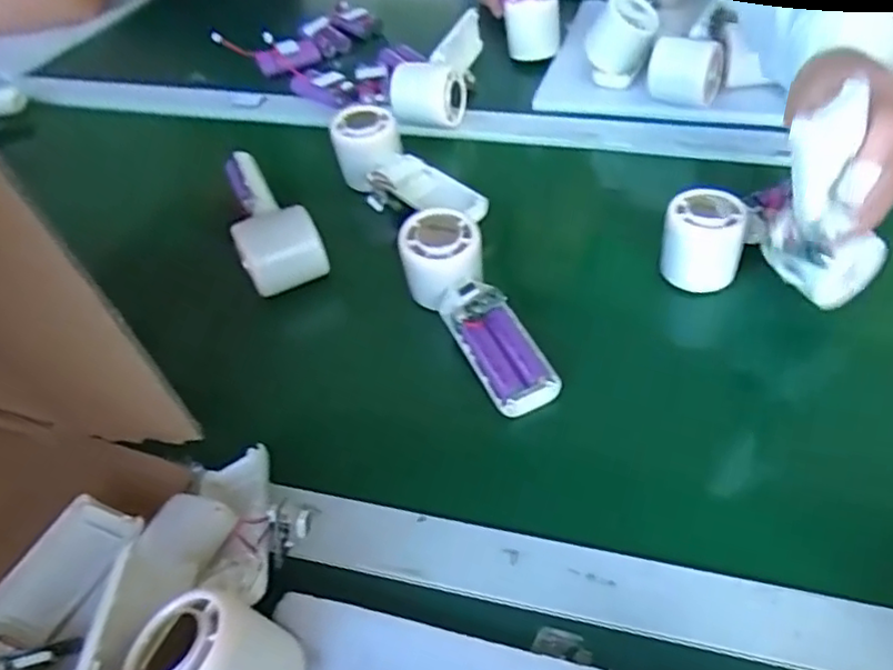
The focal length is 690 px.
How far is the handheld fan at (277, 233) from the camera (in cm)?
56.3
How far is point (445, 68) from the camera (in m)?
0.672
